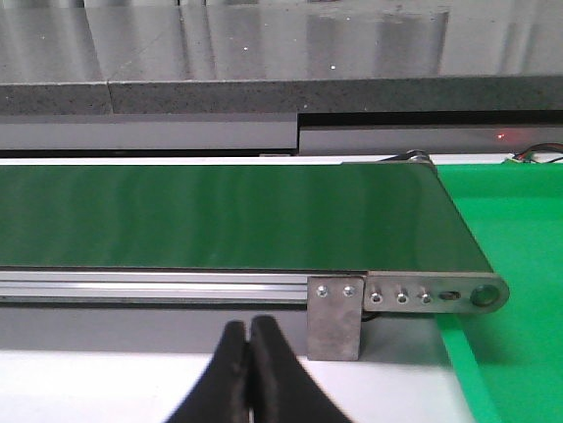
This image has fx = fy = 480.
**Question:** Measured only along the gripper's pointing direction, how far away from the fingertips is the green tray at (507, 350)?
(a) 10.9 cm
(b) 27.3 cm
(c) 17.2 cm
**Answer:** c

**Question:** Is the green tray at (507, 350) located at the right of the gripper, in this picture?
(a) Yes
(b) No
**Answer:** a

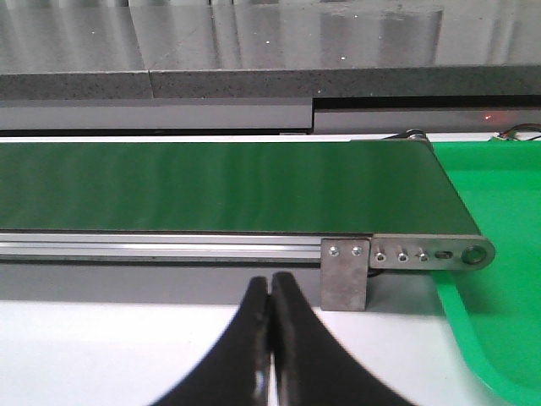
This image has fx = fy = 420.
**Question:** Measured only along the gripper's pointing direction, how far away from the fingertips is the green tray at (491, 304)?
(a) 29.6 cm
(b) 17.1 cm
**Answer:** b

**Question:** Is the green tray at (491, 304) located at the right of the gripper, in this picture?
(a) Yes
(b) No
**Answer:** a

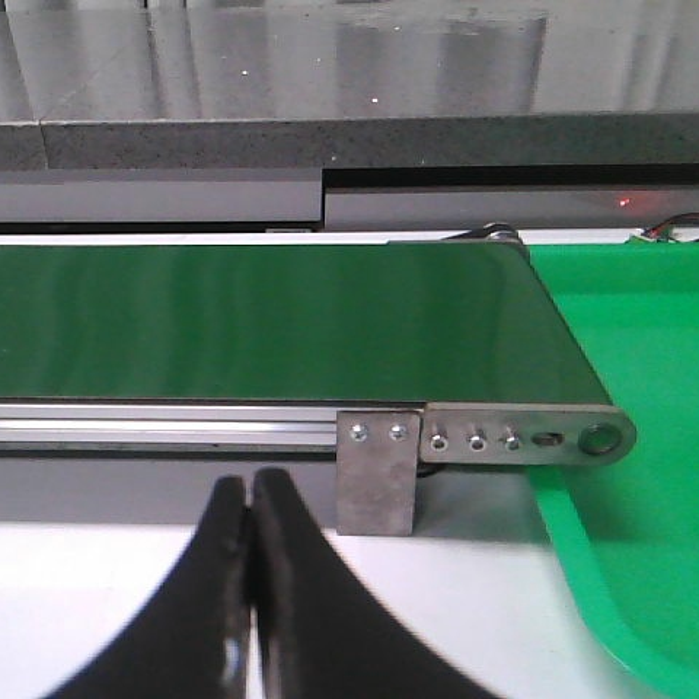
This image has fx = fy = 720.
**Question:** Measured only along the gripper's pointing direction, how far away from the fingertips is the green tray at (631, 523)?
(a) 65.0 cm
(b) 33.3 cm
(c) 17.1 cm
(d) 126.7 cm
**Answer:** c

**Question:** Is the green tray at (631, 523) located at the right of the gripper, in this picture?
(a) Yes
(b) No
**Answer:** a

